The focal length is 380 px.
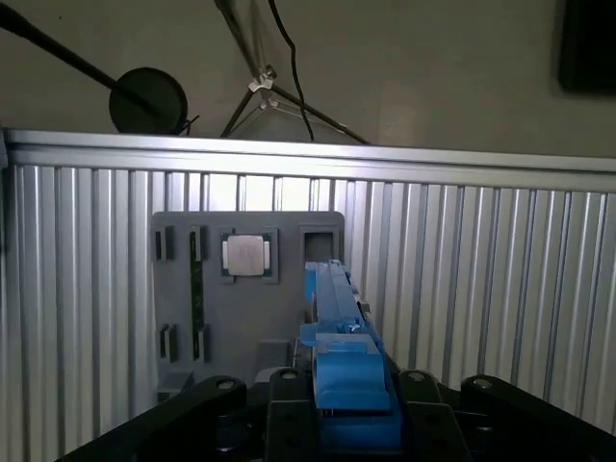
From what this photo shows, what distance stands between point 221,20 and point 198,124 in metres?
0.332

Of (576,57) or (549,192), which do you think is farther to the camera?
(576,57)

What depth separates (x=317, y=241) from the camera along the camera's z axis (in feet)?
1.342

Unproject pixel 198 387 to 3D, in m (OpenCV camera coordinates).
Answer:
(-0.031, 0.043, 0.108)

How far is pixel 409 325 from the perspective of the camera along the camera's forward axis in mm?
421

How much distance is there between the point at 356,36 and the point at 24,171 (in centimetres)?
105.8

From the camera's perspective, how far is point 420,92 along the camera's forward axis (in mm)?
1195

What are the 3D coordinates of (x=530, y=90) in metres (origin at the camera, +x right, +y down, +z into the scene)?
(0.709, -0.462, 1.197)

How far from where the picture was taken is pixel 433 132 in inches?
47.37

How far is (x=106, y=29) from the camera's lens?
118.6 cm

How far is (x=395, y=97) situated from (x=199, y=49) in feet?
2.076

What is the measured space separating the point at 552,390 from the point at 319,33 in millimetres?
1130

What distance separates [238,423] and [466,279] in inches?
14.55

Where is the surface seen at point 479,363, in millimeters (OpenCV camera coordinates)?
(195, 144, 430)

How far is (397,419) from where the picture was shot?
0.103 meters

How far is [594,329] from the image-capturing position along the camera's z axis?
42.8 centimetres

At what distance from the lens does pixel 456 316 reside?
423mm

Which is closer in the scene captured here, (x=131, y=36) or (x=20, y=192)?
(x=20, y=192)

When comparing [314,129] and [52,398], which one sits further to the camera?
[314,129]

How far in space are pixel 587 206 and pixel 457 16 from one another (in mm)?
1021

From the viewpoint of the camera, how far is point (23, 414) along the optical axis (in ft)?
1.397
